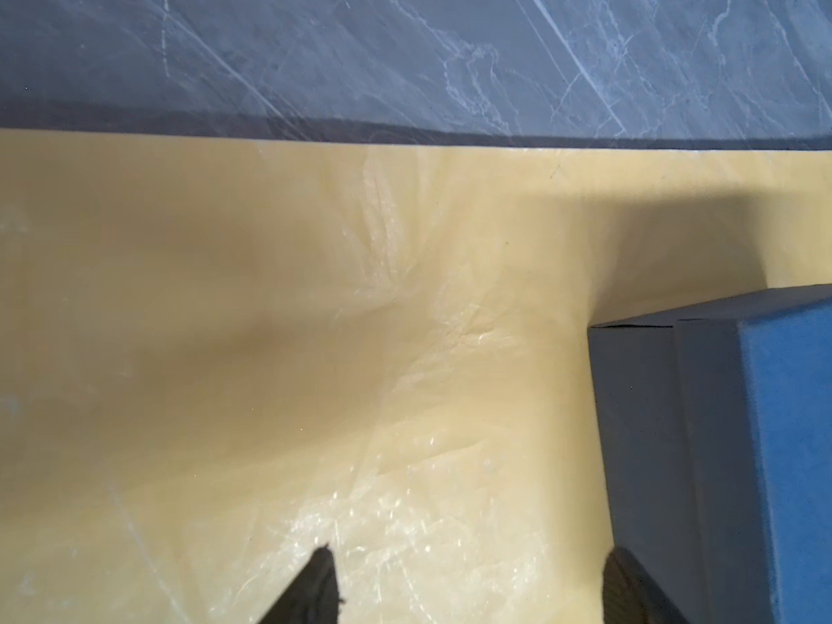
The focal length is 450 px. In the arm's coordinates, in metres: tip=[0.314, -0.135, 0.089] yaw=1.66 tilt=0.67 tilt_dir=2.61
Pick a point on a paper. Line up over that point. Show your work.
Paper: at (230, 354)
Spot straight below the gripper: (390, 481)
Gap right in the picture ≈ -0.051 m
Gap up in the picture ≈ 0.043 m
Picture right, in the arm's axes = (cos(yaw), sin(yaw)) = (cos(1.66), sin(1.66)) = (-0.089, 0.996)
Picture up, in the arm's axes = (-sin(yaw), cos(yaw)) = (-0.996, -0.089)
Move = gap right × picture right + gap up × picture up = -0.051 × (-0.089, 0.996) + 0.043 × (-0.996, -0.089) = (-0.038, -0.055) m
New position = tip + move = (0.314, -0.135) + (-0.038, -0.055) = (0.276, -0.190) m
Distance to move = √((-0.038)² + (-0.055)²) = 0.067 m
Lined up to begin with (within 0.02 m)? 0.067 ≥ 0.02, so no
